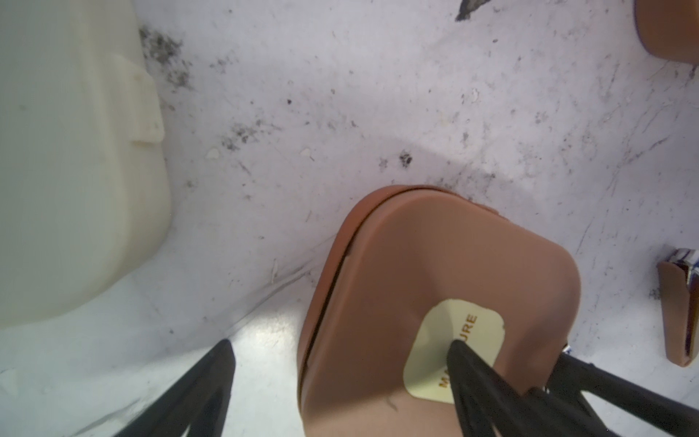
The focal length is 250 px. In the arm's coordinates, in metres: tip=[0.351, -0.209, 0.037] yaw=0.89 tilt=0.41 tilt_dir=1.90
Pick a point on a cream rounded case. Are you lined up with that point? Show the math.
Cream rounded case: pixel (68, 170)
Where the gripper would land: (344, 354)
Error right in the picture ≈ -0.072 m
Error up in the picture ≈ 0.065 m
Picture right, in the arm's axes = (cos(yaw), sin(yaw)) = (cos(0.89), sin(0.89)) = (0.629, 0.777)
Picture up, in the arm's axes = (-sin(yaw), cos(yaw)) = (-0.777, 0.629)
Move = error right × picture right + error up × picture up = -0.072 × (0.629, 0.777) + 0.065 × (-0.777, 0.629) = (-0.096, -0.015) m
Target = tip + move = (0.351, -0.209) + (-0.096, -0.015) = (0.255, -0.224) m
Distance to move = √((-0.096)² + (-0.015)²) = 0.097 m
Lined up (within 0.02 m)? 0.097 ≥ 0.02, so no
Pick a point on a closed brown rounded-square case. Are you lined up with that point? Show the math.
Closed brown rounded-square case: pixel (435, 265)
Where the gripper would land: (344, 354)
Error right in the picture ≈ 0.032 m
Error up in the picture ≈ 0.034 m
Picture right, in the arm's axes = (cos(yaw), sin(yaw)) = (cos(0.89), sin(0.89)) = (0.629, 0.777)
Picture up, in the arm's axes = (-sin(yaw), cos(yaw)) = (-0.777, 0.629)
Move = error right × picture right + error up × picture up = 0.032 × (0.629, 0.777) + 0.034 × (-0.777, 0.629) = (-0.006, 0.046) m
Target = tip + move = (0.351, -0.209) + (-0.006, 0.046) = (0.345, -0.163) m
Distance to move = √((-0.006)² + 0.046²) = 0.046 m
Lined up (within 0.02 m)? 0.046 ≥ 0.02, so no
